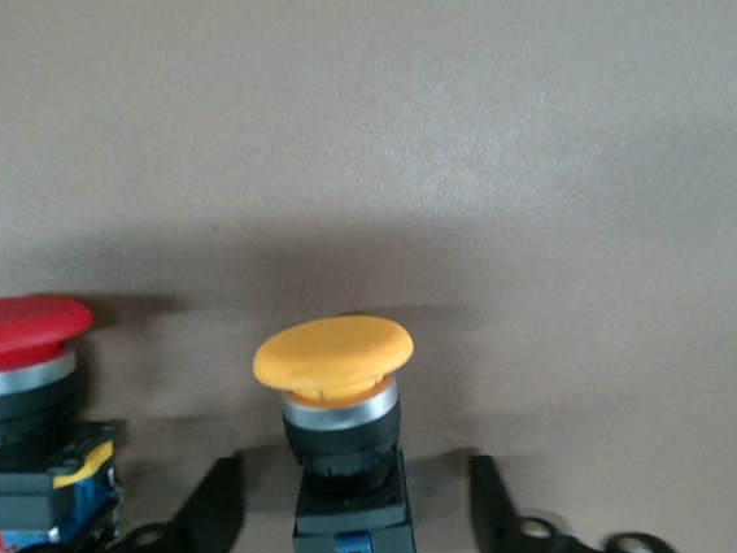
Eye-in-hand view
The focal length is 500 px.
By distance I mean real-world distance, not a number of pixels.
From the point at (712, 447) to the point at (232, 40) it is 19.1 cm.
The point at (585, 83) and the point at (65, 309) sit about 15.7 cm from each other.
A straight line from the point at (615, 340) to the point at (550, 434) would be 3.5 cm long.
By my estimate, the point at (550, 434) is 15.4 cm from the camera.
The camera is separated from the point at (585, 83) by 14.1 cm.
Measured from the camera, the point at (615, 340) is 15.1 cm away.
